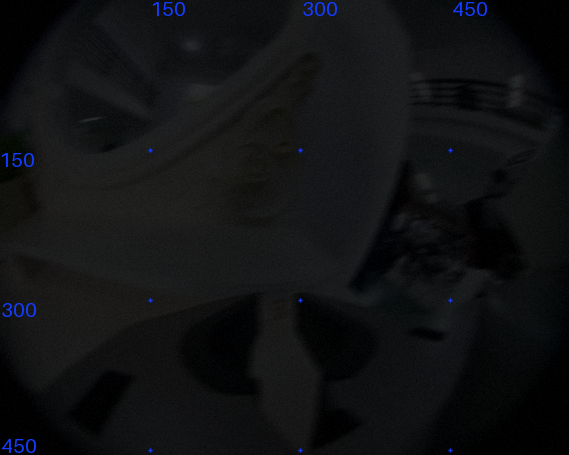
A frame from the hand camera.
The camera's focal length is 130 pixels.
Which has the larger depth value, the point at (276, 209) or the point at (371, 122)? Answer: The point at (371, 122)
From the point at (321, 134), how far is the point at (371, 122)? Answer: 0.192 metres
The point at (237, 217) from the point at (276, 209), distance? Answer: 0.067 metres
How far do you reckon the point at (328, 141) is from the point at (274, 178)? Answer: 0.163 metres
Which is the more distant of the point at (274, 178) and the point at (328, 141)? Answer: The point at (328, 141)
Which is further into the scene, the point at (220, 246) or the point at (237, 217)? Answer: The point at (237, 217)
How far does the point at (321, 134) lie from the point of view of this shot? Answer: 0.242 metres
